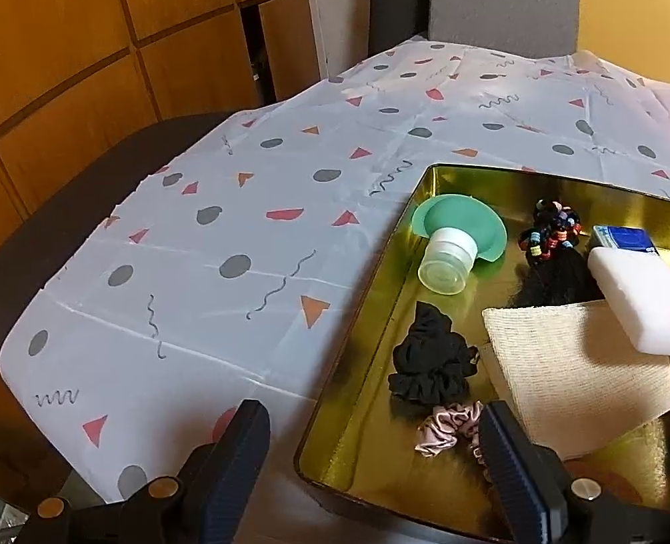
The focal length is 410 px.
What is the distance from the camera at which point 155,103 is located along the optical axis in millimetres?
823

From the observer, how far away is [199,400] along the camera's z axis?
0.259 m

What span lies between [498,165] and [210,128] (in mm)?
465

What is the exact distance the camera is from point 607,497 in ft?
0.197

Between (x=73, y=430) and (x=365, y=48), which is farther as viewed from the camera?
(x=365, y=48)

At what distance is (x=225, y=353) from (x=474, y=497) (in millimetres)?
193

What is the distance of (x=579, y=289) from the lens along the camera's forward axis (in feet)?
0.722

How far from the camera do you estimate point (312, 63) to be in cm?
135.7

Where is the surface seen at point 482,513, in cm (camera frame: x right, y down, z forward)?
(7.3, 12.3, 17.3)

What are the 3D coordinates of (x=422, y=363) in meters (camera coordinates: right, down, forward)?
(0.046, 0.049, 0.212)

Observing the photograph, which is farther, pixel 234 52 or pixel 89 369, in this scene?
pixel 234 52

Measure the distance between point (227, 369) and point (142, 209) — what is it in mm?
295

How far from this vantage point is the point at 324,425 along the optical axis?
0.191 m

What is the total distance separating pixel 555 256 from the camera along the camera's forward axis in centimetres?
24.9

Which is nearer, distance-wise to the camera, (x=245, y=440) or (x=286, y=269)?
(x=245, y=440)

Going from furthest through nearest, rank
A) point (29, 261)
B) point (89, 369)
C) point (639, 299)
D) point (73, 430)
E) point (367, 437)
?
point (29, 261) > point (89, 369) > point (73, 430) > point (367, 437) > point (639, 299)

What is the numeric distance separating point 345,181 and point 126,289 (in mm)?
248

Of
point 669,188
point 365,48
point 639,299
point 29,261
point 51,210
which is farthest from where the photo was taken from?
point 365,48

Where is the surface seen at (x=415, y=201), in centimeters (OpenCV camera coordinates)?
(6.0, -5.4, 30.5)

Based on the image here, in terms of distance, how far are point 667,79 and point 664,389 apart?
36.70 inches

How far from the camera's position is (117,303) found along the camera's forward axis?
0.351 metres

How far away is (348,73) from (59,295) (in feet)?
2.163

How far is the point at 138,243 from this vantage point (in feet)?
1.367
